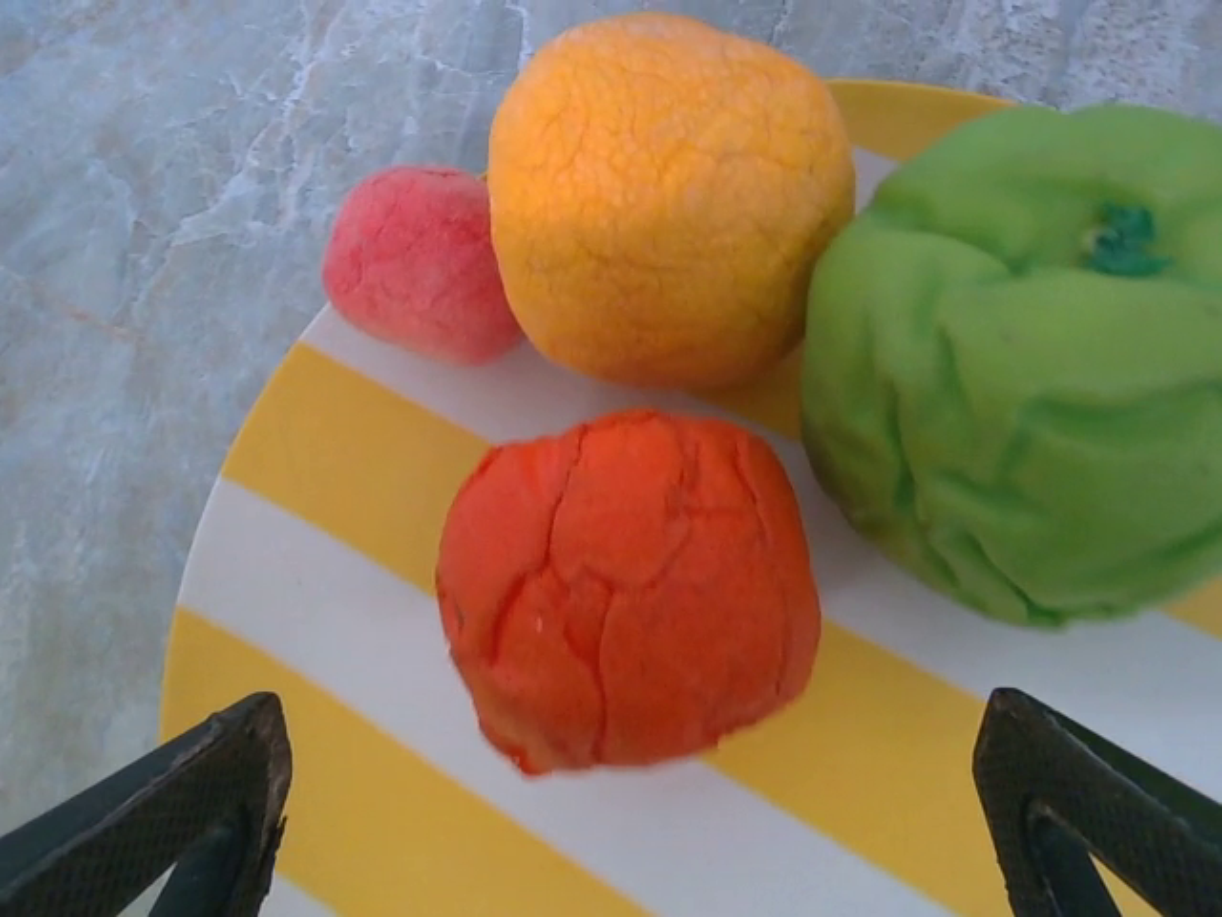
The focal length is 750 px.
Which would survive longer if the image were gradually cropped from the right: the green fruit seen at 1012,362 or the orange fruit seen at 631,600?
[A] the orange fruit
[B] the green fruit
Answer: [A] the orange fruit
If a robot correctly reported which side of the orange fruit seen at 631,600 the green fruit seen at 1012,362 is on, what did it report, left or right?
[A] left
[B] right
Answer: [B] right
